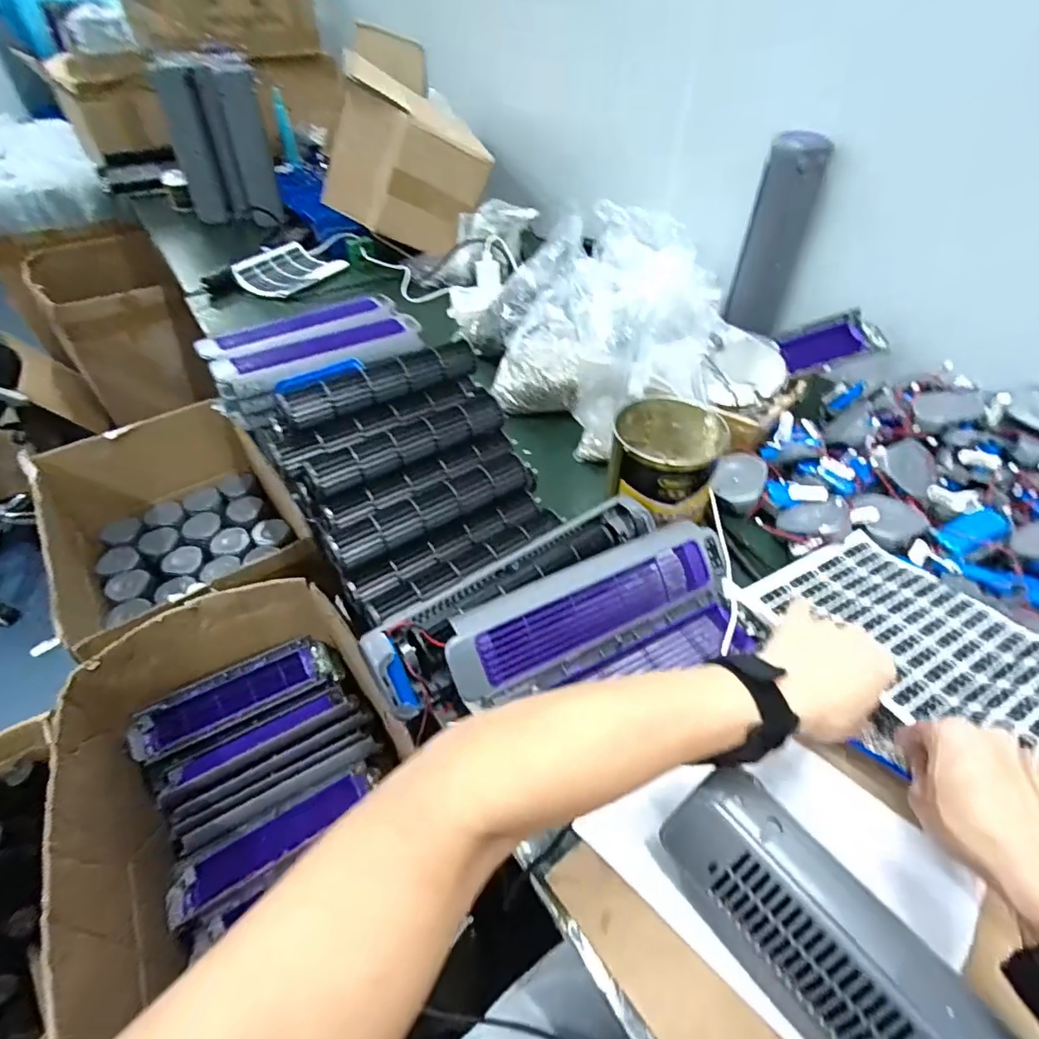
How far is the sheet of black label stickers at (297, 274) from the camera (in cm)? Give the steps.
Endpoints: (252, 295), (343, 259)
Actual span ≈ 20.3 cm
Apparent span = √((343 − 252)² + (295 − 259)²) = 98 px
Focal length ≈ 550 px
Depth = focal length × actual span ÷ apparent span = 550 × 20.3 ÷ 98 = 113.9 cm
